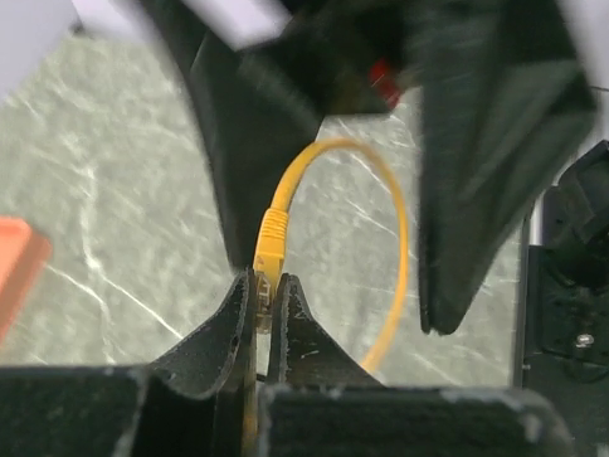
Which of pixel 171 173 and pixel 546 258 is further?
pixel 171 173

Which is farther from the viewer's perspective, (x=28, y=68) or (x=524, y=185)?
(x=28, y=68)

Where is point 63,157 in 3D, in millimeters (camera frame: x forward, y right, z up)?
(616, -306, 90)

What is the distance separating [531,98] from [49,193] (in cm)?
58.4

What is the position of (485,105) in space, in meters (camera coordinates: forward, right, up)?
(0.119, 0.043, 0.030)

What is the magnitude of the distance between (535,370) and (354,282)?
0.602 ft

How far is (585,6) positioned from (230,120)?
0.580 meters

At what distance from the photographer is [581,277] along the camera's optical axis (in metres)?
0.470

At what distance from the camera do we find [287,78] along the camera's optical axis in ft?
0.655

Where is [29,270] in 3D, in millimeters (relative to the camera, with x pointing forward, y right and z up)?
(508, -289, -44)

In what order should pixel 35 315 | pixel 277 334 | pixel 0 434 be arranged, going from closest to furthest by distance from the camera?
pixel 0 434 → pixel 277 334 → pixel 35 315

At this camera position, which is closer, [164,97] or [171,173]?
[171,173]

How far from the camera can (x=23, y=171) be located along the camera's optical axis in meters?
0.604

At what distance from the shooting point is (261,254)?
6.04 inches

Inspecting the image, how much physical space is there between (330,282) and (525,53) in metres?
0.394

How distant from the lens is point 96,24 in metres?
0.799

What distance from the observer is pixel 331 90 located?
0.198 meters

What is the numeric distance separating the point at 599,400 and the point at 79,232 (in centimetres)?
54.3

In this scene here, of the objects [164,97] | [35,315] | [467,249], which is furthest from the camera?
[164,97]

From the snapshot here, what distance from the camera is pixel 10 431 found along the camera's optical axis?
3.1 cm

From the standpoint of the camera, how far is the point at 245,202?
19.0 centimetres

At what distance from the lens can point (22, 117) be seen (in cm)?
66.1

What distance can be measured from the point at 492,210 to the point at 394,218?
0.420 metres
